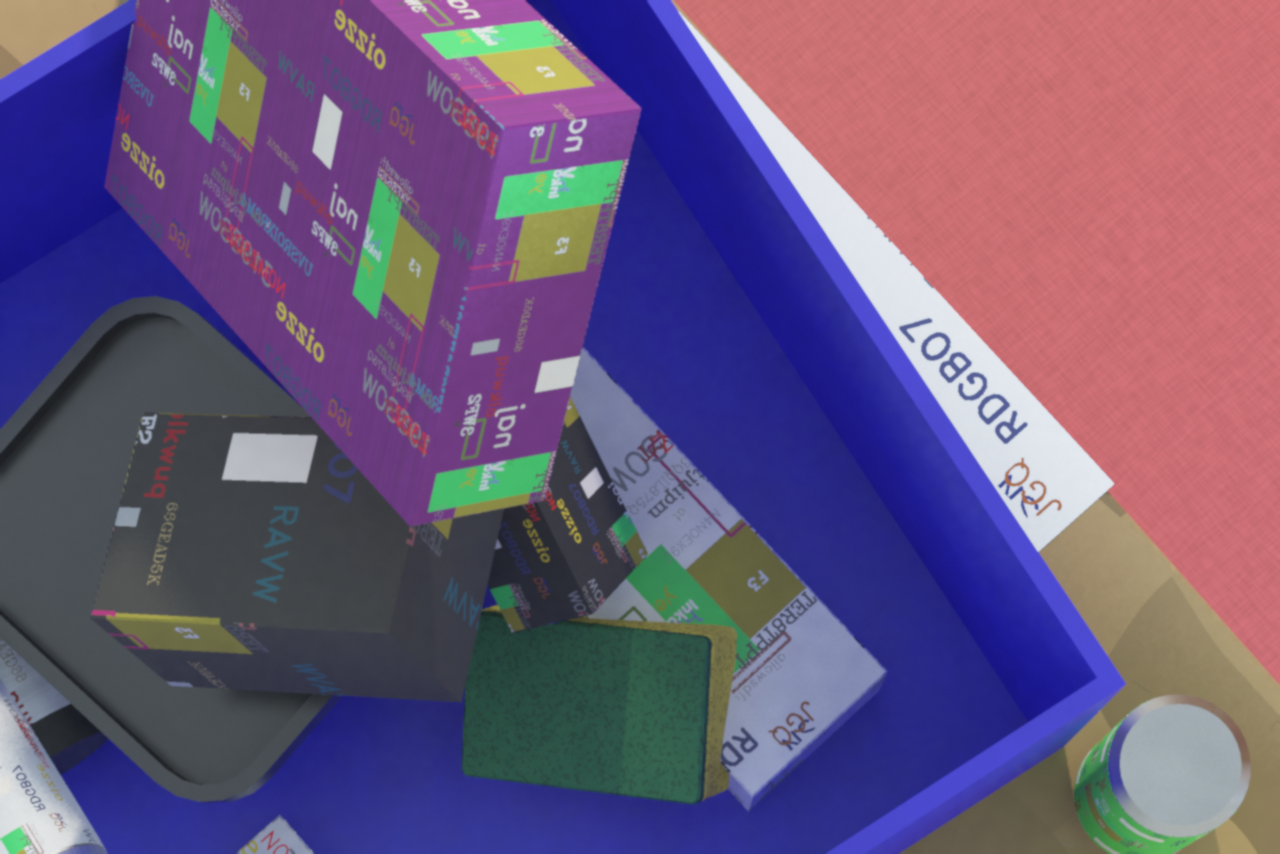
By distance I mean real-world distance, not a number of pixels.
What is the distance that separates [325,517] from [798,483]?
264 mm

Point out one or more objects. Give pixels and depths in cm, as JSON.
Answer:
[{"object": "sponge", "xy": [600, 706], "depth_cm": 162.1}, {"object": "can", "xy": [1162, 777], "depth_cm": 156.0}]

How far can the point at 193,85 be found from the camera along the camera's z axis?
4.905 ft

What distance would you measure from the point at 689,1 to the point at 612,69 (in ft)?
2.888

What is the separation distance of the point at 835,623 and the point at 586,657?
0.098m

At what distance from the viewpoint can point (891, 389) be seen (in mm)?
1527

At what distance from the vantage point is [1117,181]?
255.4 centimetres

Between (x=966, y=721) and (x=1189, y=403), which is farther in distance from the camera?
(x=1189, y=403)

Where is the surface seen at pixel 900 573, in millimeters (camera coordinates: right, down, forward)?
(105, 59, 1706)

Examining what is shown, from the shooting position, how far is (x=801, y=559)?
1.707m

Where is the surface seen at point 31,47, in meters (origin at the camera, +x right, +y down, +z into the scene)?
(-0.252, -0.157, 1.747)

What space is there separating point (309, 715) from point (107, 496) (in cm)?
12.1

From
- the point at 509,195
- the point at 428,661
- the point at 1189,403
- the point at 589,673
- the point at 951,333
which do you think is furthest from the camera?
the point at 1189,403

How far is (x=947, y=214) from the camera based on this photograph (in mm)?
2550

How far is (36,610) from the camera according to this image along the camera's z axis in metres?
1.641

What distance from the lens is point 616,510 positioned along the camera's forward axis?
1.606m

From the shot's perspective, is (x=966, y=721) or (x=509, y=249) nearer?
(x=509, y=249)

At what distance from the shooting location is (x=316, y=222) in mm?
1440
